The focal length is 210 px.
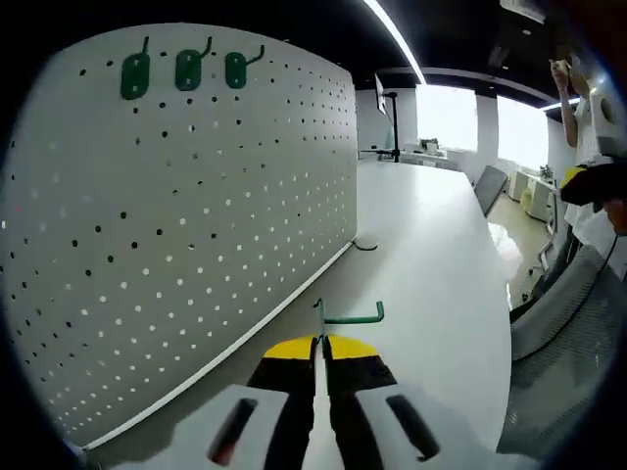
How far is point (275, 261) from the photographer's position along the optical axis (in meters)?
0.270

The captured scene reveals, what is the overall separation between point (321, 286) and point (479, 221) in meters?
0.576

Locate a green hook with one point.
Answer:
[346,320]

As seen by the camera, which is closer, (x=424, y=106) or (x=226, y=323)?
(x=226, y=323)

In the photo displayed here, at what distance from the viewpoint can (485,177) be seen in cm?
76.7

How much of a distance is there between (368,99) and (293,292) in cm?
584.8

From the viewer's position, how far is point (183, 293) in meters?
0.165

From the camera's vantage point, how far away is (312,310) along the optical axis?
294mm

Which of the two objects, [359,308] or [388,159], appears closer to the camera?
[359,308]

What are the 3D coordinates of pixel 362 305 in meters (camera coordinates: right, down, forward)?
(0.070, 0.100, 0.295)

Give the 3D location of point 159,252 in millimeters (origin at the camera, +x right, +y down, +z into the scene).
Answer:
(-133, 11, 139)

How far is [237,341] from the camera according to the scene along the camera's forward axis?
0.235 metres

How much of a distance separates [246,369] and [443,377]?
0.772 feet

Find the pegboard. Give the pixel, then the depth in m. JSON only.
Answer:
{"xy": [186, 225], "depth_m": 0.157}

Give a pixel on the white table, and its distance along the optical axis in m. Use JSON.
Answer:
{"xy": [431, 254], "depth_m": 0.397}

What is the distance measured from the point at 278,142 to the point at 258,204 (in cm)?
7.8

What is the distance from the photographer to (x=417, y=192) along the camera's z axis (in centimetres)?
82.0

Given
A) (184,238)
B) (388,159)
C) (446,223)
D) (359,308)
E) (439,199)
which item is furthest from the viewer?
(388,159)

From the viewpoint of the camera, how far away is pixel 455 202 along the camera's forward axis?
69.9cm

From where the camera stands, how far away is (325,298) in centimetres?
31.7
